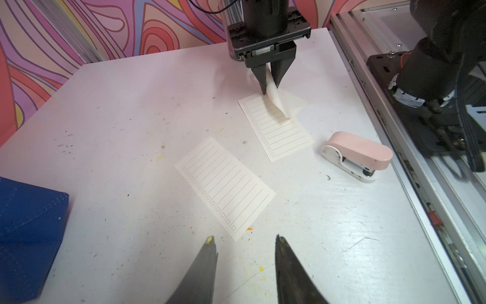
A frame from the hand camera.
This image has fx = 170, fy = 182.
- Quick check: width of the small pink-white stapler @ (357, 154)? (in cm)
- 4.1 centimeters
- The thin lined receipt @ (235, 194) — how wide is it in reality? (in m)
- 0.070 meters
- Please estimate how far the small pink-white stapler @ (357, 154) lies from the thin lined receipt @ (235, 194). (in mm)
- 146 millimeters
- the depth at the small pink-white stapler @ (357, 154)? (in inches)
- 7.3 inches
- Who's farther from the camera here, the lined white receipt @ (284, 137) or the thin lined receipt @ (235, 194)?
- The lined white receipt
